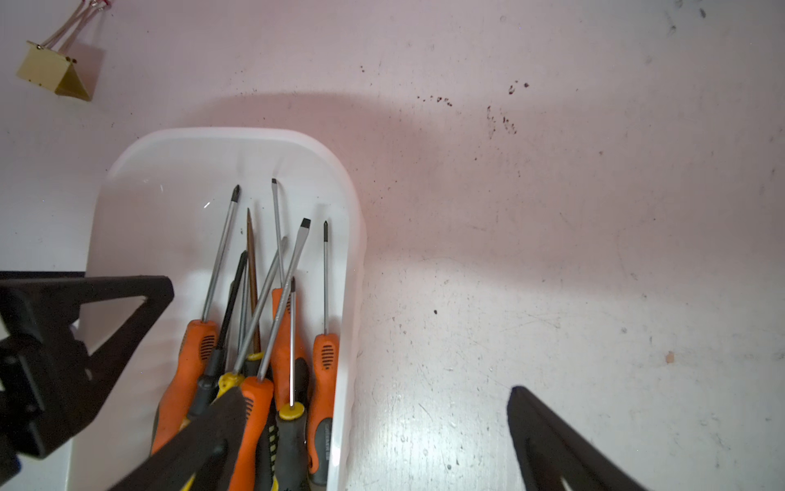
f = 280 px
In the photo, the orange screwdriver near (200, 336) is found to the left of the gripper.
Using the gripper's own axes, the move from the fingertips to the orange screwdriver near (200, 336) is 13.3 cm to the left, 5.6 cm down and 8.6 cm forward.
